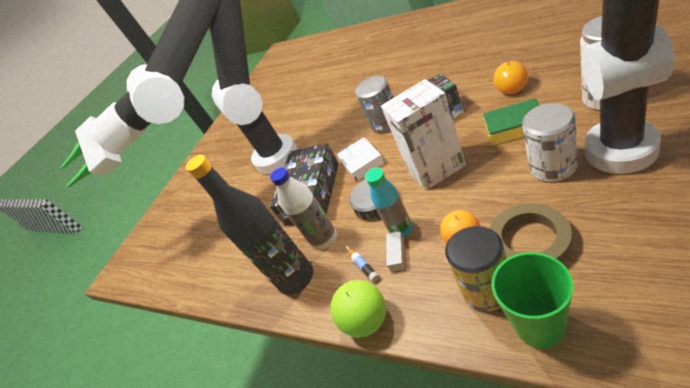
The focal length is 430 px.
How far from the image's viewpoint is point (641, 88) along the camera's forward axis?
1.906 ft

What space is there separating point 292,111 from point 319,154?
0.355 m

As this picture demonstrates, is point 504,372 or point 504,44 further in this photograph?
point 504,44

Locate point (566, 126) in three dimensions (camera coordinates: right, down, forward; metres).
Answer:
(0.326, -0.099, 0.633)

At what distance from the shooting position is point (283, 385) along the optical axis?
1.387m

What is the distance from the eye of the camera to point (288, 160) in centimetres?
94.4

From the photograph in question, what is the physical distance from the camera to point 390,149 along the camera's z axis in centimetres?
93.2

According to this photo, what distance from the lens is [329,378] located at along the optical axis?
1.340m

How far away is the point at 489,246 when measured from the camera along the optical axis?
547 mm

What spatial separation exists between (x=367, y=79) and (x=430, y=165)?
0.284m

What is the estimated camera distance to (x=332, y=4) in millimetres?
2268

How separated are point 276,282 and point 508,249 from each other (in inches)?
15.07

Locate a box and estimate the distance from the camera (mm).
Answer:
(425, 133), 733 mm

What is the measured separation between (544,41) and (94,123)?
960mm

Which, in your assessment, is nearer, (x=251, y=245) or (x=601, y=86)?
(x=601, y=86)

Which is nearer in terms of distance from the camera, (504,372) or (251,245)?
(504,372)

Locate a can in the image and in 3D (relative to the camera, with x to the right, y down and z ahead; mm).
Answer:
(476, 264), at (164, 88, 538)

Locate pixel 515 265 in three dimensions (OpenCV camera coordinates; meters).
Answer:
(0.212, 0.090, 0.535)

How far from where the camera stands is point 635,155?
640 millimetres
